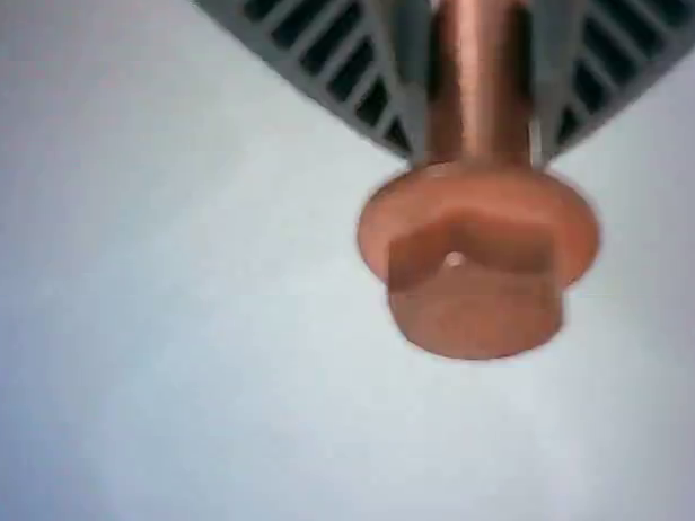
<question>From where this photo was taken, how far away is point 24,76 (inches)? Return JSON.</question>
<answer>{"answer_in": 6.5}</answer>
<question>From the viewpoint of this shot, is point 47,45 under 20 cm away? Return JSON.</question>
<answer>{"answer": true}</answer>
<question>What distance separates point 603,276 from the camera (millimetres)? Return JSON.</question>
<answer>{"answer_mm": 175}</answer>
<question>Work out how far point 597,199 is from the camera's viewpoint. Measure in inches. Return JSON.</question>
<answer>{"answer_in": 6.5}</answer>
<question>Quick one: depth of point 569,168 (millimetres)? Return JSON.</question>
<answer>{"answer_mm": 162}</answer>
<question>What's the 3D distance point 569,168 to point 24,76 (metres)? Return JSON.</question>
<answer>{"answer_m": 0.178}</answer>
